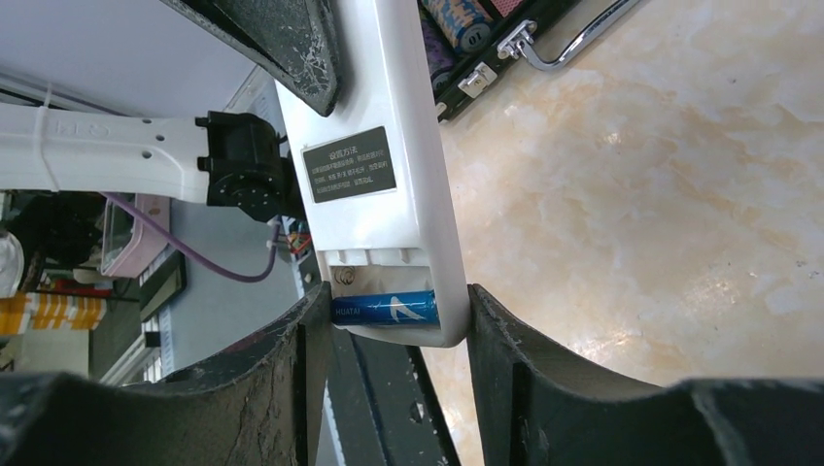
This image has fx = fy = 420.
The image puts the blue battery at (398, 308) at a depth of 13.0 cm.
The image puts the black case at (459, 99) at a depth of 36.9 cm.
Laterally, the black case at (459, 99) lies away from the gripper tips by 4.6 cm right.
